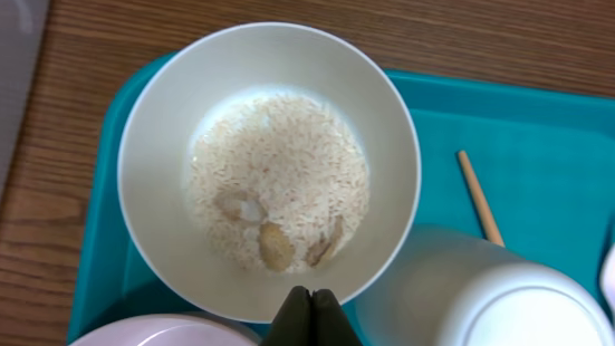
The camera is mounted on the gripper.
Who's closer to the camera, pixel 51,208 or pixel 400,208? pixel 400,208
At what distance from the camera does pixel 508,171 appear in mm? about 194 mm
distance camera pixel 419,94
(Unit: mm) about 188 mm
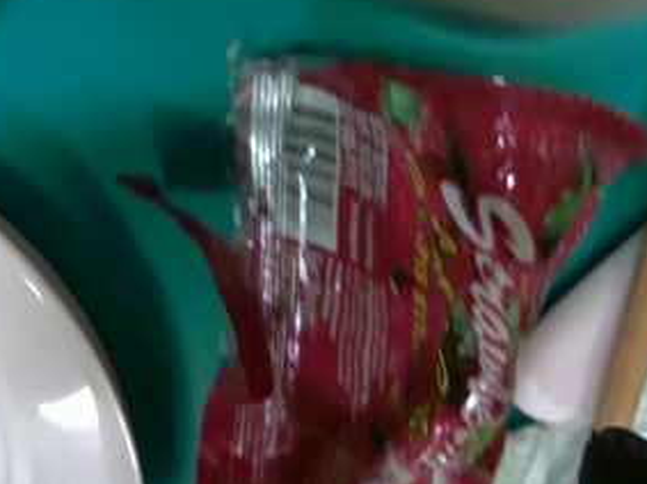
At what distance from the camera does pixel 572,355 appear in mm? about 163 mm
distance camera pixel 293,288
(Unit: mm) about 158 mm
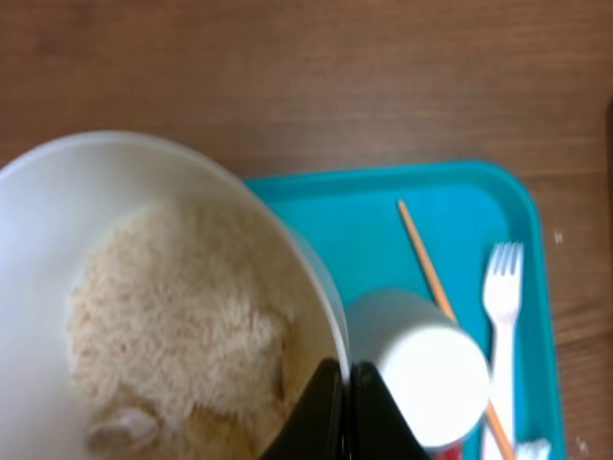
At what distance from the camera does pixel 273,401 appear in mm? about 136 mm
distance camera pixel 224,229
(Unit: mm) about 135 mm
